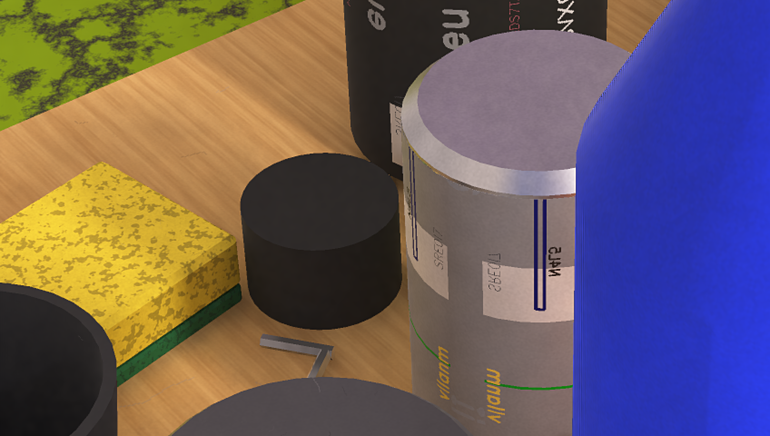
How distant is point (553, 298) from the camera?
555 mm

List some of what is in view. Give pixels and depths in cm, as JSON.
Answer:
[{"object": "cap", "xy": [321, 241], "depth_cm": 66.6}]

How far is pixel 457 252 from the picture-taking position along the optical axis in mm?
555

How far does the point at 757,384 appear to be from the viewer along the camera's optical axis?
1.073 feet

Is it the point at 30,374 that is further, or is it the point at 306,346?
the point at 306,346

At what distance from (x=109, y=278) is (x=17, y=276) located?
26 mm

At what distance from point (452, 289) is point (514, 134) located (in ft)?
0.14

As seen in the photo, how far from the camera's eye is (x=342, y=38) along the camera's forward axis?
2.626 feet

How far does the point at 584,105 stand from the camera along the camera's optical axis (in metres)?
0.56

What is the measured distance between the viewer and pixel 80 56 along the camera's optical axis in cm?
202.4

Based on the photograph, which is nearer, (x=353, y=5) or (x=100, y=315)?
(x=100, y=315)

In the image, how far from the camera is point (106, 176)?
2.306 feet

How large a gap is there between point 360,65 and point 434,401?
0.503ft

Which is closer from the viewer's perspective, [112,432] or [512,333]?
[112,432]

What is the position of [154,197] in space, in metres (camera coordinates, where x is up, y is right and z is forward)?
(0.006, -0.068, 0.694)

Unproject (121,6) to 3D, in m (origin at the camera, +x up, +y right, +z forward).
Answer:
(0.187, -0.234, 2.083)

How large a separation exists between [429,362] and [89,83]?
4.711ft

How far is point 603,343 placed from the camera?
0.35 metres
